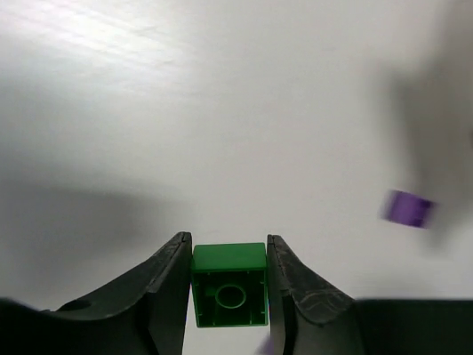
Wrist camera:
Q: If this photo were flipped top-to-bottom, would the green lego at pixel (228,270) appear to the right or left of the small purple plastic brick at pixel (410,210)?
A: Left
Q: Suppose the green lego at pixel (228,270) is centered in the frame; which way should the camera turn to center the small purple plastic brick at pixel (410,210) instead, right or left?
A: Right
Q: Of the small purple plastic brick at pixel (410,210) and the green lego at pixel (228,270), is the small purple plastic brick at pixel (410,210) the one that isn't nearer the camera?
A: Yes
